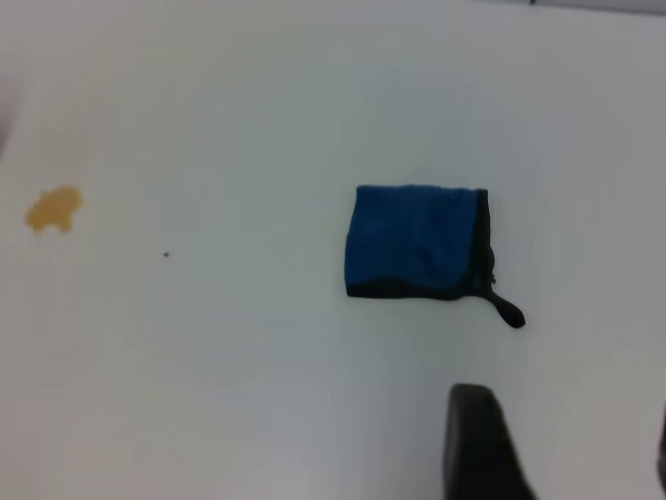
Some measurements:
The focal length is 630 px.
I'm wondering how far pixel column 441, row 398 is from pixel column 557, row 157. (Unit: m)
~0.260 meters

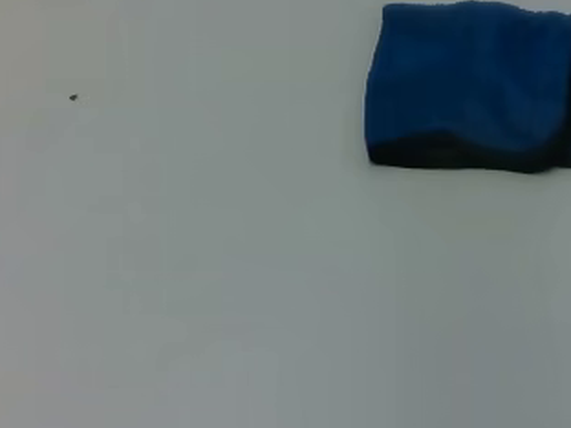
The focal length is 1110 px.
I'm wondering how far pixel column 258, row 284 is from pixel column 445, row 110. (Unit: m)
~0.136 meters

